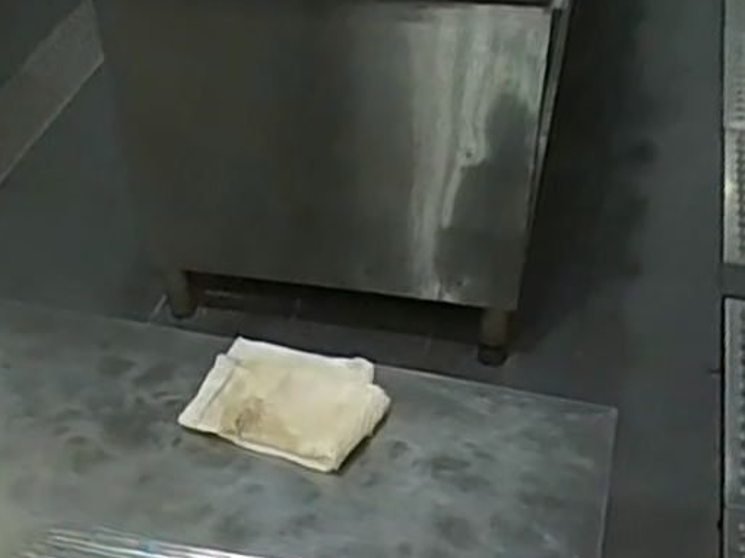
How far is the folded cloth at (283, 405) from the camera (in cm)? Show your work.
Edges: (206, 374), (378, 426)
Physical size ≈ 15.8 cm
Apparent size = √((378 − 206)² + (426 − 374)²) = 180 px
Focal length ≈ 1000 px
Depth = focal length × physical size / apparent size = 1000 × 15.8 / 180 = 87.8 cm
